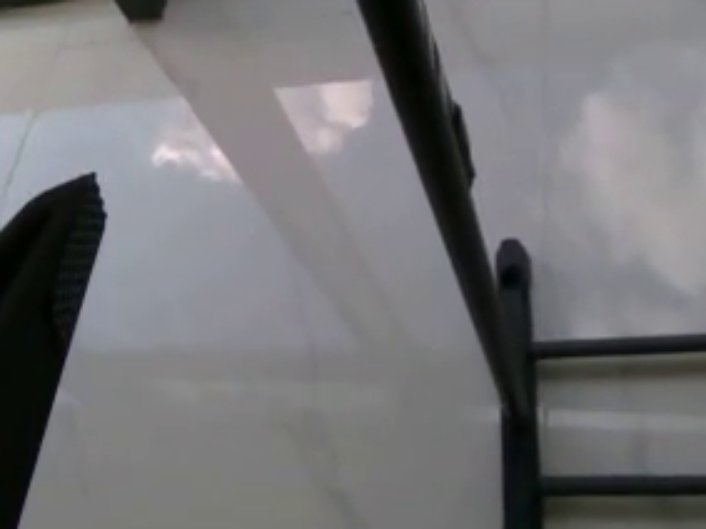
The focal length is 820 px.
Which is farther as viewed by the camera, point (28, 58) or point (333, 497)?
point (28, 58)

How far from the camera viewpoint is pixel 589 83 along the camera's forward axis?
625 millimetres

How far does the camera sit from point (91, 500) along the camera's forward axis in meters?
0.596

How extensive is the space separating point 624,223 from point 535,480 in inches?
7.43

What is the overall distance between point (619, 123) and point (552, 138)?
0.050m

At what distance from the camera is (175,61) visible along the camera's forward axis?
789mm

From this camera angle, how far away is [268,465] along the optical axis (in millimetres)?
550

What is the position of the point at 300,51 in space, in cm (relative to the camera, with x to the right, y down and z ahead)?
(-4.8, -19.5, 73.5)

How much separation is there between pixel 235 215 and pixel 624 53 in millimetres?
334

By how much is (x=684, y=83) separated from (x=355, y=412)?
0.342 m

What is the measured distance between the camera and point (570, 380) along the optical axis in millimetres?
521

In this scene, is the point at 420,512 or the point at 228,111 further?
the point at 228,111

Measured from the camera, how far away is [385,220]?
0.621m

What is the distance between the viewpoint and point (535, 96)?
634mm

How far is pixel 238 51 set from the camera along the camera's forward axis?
763 millimetres

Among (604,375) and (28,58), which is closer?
(604,375)

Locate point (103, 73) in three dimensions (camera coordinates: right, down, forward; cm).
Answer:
(-25.4, -19.4, 81.7)

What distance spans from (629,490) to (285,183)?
1.139 ft

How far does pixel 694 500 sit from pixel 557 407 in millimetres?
92

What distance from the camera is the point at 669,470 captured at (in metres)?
0.479

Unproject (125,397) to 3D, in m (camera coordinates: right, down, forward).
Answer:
(-0.169, 0.099, 0.611)
